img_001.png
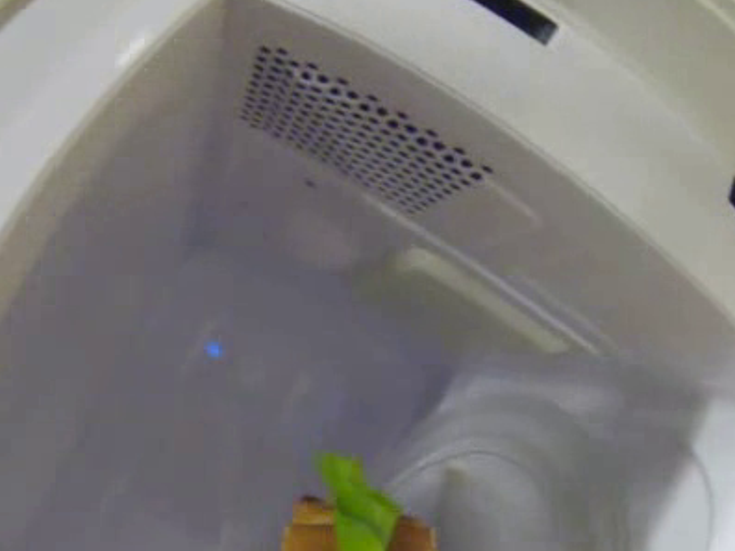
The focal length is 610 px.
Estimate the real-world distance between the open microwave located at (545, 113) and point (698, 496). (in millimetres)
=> 131 millimeters
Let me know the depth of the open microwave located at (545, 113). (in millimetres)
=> 108 millimeters
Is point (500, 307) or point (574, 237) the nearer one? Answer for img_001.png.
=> point (574, 237)
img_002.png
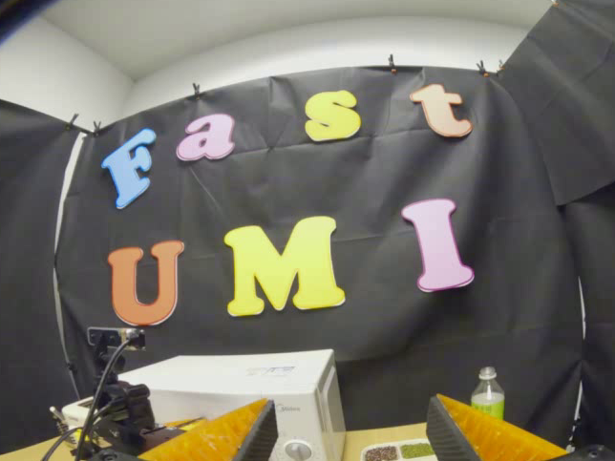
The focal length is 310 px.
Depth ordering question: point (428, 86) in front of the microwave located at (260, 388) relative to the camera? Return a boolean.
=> false
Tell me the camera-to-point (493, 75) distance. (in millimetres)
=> 1008 millimeters
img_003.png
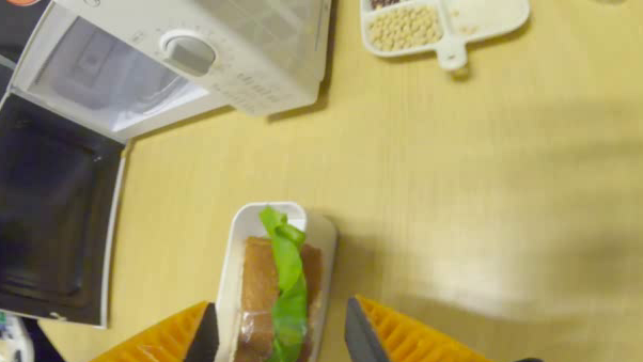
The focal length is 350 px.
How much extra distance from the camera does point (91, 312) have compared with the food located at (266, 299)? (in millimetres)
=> 265 millimeters
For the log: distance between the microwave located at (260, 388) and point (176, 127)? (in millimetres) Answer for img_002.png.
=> 1142 millimeters
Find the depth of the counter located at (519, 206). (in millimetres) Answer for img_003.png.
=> 193 millimeters
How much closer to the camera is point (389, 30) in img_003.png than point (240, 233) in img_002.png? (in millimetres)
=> 649 millimeters
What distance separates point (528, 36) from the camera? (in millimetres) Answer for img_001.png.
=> 109 millimeters
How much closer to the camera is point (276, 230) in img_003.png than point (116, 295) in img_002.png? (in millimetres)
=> 773 millimeters
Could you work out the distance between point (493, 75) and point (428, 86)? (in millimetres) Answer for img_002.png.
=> 358 millimeters
